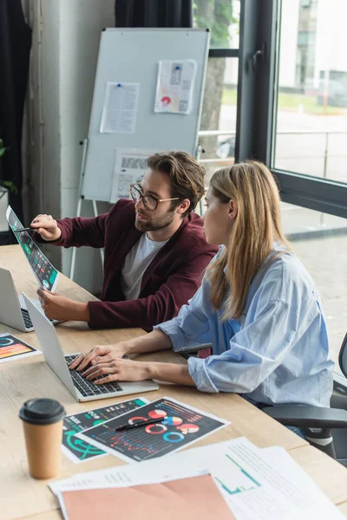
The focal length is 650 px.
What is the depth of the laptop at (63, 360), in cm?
153.3
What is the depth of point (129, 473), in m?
1.176
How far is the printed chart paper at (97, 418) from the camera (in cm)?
136.3
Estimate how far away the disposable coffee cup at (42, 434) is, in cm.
111.9
